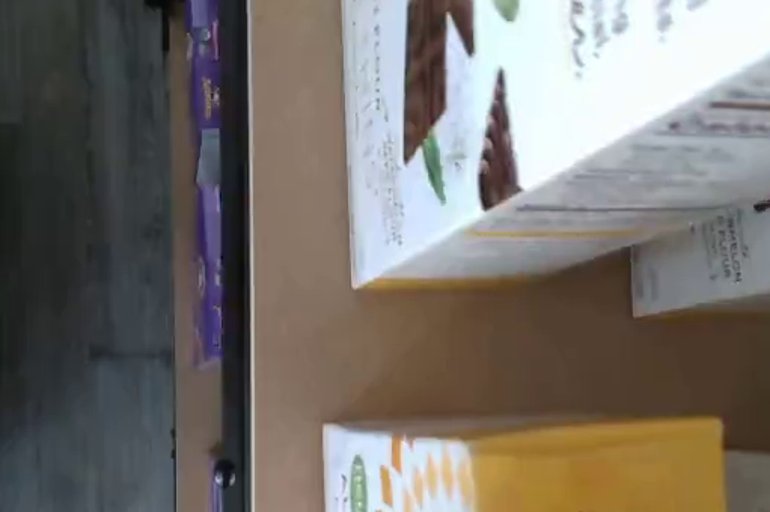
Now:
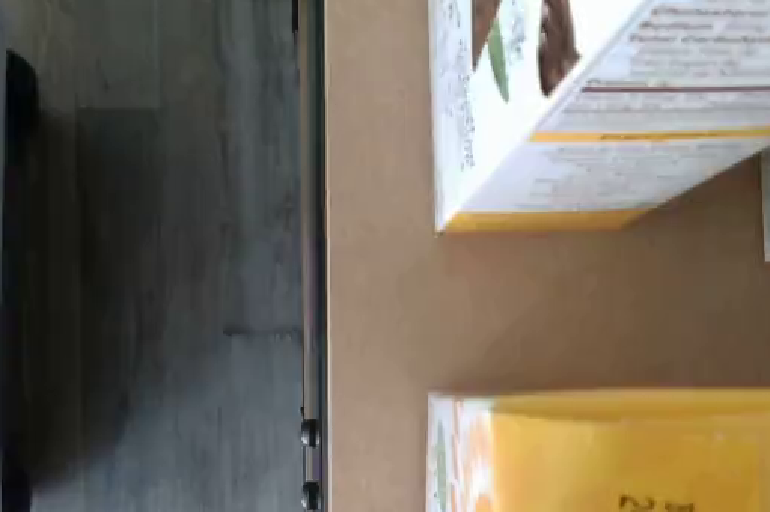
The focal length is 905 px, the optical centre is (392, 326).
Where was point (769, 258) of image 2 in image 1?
[637, 314]
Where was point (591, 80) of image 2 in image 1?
[526, 204]
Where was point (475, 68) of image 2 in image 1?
[406, 164]
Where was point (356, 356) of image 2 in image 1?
[280, 404]
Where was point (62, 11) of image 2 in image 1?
out of view
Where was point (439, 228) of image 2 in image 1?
[356, 283]
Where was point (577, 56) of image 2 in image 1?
[519, 189]
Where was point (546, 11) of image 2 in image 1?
[488, 144]
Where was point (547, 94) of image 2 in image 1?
[486, 208]
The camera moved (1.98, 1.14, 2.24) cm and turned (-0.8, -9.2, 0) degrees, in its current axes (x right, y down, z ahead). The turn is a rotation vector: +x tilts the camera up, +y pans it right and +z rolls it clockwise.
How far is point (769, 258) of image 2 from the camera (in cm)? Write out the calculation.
Same point in image 1: (637, 314)
Lens distortion: small
Without the rotation = (637, 314) rotated by (0.8, 9.2, 0) degrees = (802, 300)
Shift in y = 300 - 258 = 42 px
Pixels from centre = 300 - 326 = -26 px
Depth = (focal length * move down - pixels from centre * move ahead) / shift = (905 * 1.14 - (-26) * 2.24) / 42 = (1031.7 - (-58.24)) / 42 = 1089.94 / 42 = 26.0 cm
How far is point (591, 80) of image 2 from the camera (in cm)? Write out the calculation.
Same point in image 1: (526, 204)
Lens distortion: small
Without the rotation = (526, 204) rotated by (0.8, 9.2, 0) degrees = (680, 186)
Shift in y = 186 - 80 = 106 px
Pixels from centre = 186 - 326 = -140 px
Depth = (focal length * move down - pixels from centre * move ahead) / shift = (905 * 1.14 - (-140) * 2.24) / 106 = (1031.7 - (-313.6)) / 106 = 1345.3 / 106 = 12.7 cm
